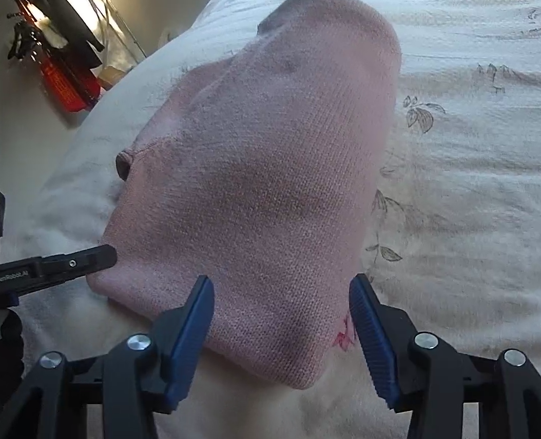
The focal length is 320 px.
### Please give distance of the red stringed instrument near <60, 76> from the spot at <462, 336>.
221.3 cm

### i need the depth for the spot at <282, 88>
19.2 cm

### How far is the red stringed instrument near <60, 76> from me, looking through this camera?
151.9 cm

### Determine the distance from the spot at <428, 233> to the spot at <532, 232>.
7.4 cm

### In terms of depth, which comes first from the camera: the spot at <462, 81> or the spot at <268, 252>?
The spot at <268, 252>

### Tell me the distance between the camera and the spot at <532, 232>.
14.8 cm

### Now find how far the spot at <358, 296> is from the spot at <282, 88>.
14.2 cm

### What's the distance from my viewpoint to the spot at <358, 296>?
10.9 cm

